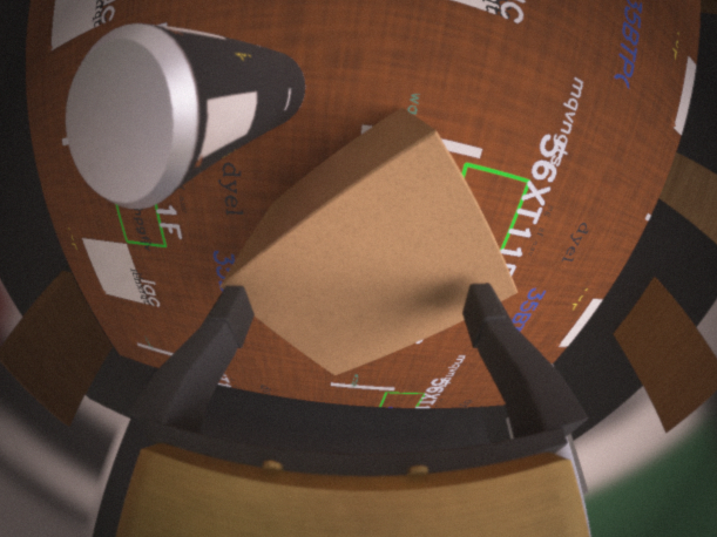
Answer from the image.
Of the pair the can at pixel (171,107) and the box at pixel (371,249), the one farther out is the box.
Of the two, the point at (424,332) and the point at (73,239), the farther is the point at (73,239).
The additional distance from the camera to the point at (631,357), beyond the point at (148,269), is 1114 millimetres.
